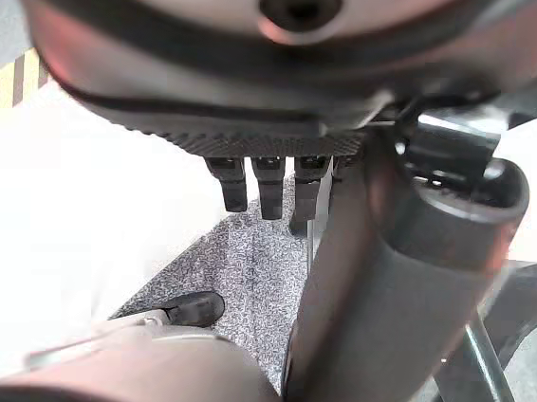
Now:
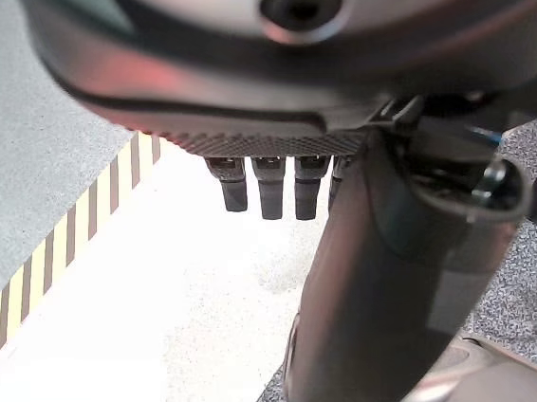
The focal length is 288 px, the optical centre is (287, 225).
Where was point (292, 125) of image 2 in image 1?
on the gripper
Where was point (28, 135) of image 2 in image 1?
out of view
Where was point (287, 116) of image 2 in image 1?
on the gripper
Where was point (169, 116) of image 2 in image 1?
on the gripper
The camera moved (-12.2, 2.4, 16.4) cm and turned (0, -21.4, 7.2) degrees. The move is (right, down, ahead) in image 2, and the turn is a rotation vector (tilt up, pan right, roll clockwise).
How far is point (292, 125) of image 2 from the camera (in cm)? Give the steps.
Match in image 1: it moves with the camera, so can't triangulate
Depth ≈ 6.8 cm
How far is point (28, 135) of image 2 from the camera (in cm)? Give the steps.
Match in image 1: out of view, so can't triangulate
Depth ≈ 65.3 cm
